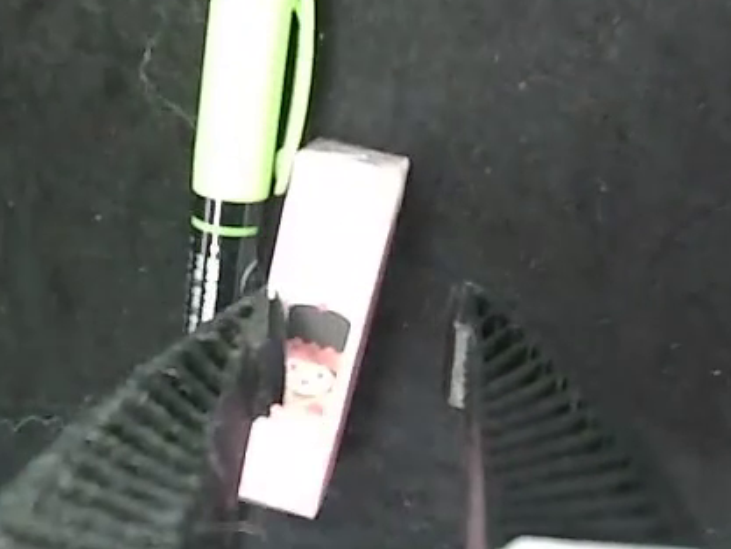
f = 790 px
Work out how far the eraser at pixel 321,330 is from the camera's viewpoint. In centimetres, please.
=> 12.6 cm or so.
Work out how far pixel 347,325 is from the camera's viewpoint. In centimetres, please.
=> 12.6 cm or so.
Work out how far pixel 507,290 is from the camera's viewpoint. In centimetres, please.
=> 14.0 cm or so.
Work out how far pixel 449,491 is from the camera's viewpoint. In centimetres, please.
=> 15.4 cm or so.
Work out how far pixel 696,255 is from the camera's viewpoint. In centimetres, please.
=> 13.7 cm or so.
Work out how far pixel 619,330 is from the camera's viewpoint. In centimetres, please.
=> 14.2 cm or so.
